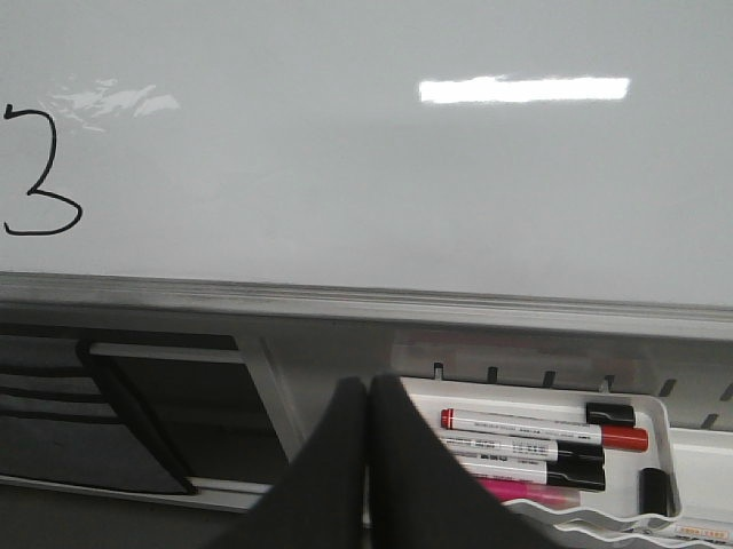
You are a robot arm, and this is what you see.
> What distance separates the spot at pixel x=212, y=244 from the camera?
Somewhere near 12.9 in.
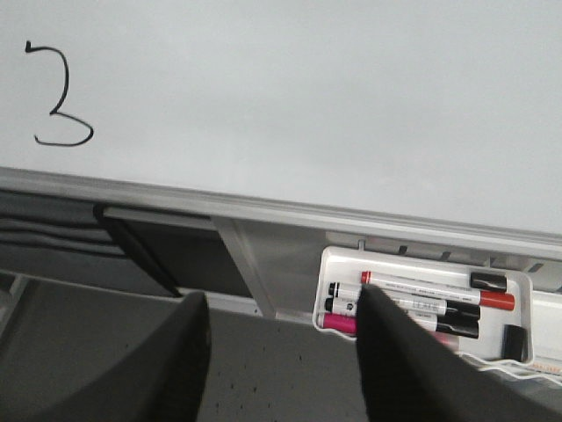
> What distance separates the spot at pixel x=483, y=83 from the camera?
Somewhere near 9.9 in.
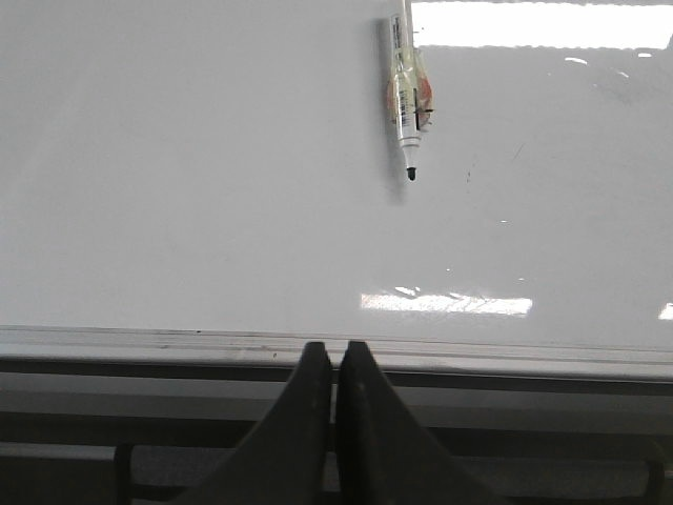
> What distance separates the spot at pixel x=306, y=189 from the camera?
Somewhere near 13.3 in.
